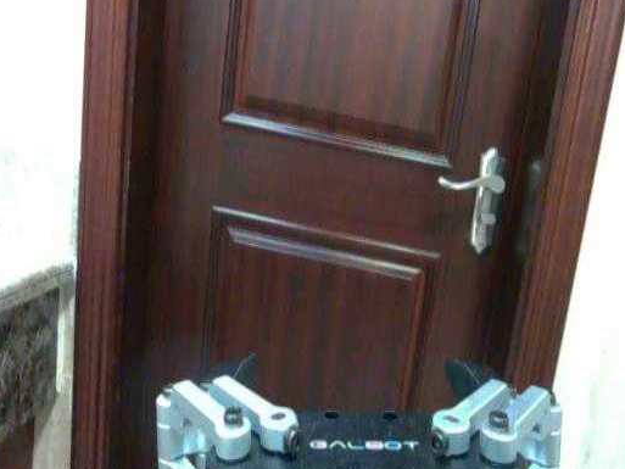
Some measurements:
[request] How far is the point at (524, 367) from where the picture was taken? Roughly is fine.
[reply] About 26 inches from the camera.
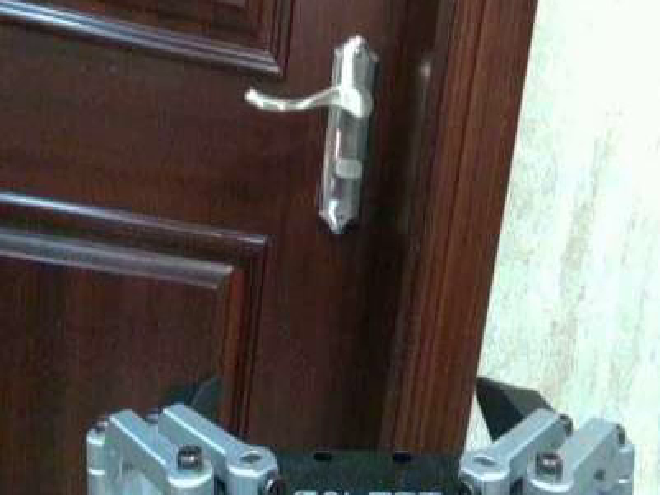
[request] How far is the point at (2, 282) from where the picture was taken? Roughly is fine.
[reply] About 21 inches from the camera.
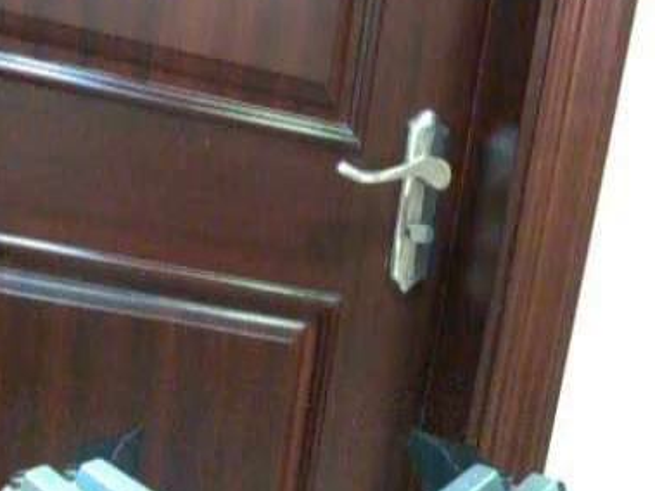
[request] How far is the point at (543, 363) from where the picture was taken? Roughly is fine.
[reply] About 22 inches from the camera.
